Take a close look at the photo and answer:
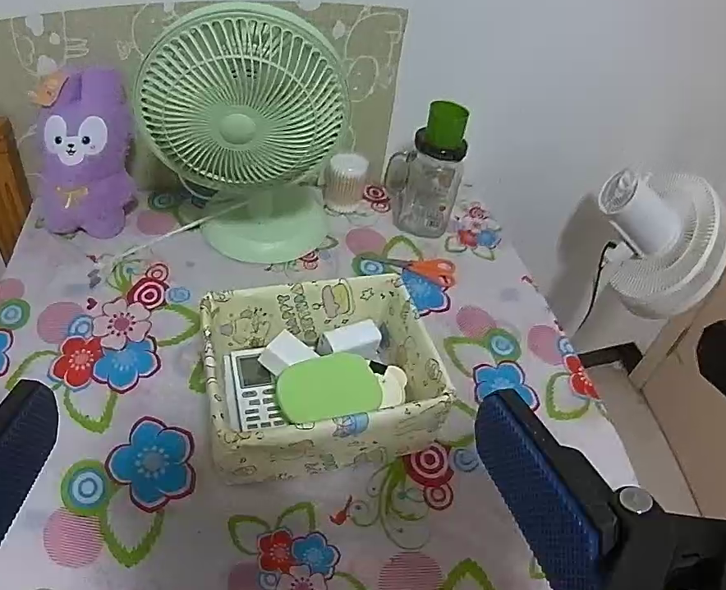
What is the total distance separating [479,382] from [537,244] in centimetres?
57.2

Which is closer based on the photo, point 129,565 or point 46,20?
point 129,565

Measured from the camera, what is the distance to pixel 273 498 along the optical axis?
0.420 m

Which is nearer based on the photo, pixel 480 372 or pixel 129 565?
pixel 129 565

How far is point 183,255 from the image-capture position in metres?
0.616

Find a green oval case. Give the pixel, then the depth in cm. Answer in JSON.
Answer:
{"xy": [326, 388], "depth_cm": 44.6}

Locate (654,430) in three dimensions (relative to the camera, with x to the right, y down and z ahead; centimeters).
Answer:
(97.3, 45.8, 141.6)

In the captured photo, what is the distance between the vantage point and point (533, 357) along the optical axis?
0.586 m

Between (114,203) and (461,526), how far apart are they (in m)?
0.556

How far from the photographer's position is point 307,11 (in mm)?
581

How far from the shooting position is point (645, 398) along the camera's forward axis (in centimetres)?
148.3

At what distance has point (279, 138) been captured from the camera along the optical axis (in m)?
0.461

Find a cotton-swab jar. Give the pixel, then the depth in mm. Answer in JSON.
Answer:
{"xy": [346, 184], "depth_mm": 696}

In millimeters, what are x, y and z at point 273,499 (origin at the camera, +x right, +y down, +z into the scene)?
(-72, 183, 420)

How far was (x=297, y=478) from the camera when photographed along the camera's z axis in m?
0.438

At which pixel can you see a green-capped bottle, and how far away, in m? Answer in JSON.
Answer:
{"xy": [434, 179], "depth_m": 0.649}

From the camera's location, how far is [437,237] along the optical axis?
72.0 centimetres

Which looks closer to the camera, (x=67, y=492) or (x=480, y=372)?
(x=67, y=492)

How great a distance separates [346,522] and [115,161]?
19.79 inches

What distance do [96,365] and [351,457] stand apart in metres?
0.281

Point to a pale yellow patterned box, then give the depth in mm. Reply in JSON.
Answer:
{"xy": [330, 442], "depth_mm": 389}

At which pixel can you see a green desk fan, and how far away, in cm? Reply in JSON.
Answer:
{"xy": [244, 125], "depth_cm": 44.2}

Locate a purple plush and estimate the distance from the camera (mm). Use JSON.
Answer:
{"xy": [83, 149], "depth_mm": 537}
